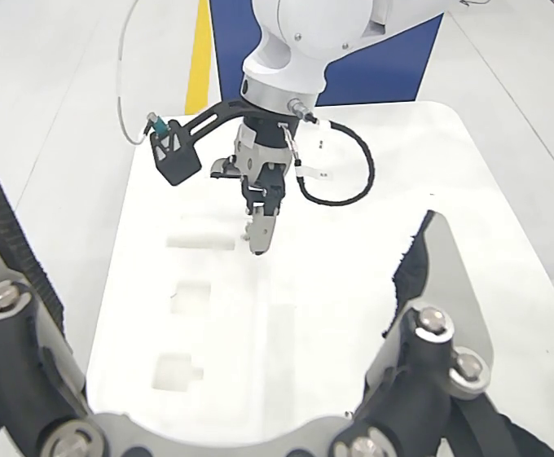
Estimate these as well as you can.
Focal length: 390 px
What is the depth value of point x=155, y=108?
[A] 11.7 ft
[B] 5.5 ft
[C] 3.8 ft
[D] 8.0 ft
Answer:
[B]
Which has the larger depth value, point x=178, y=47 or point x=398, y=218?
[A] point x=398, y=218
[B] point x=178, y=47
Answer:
[B]
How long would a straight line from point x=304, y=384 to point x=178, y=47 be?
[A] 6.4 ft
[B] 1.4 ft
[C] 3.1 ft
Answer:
[A]
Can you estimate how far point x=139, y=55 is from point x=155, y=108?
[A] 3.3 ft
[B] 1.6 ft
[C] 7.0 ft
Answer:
[B]
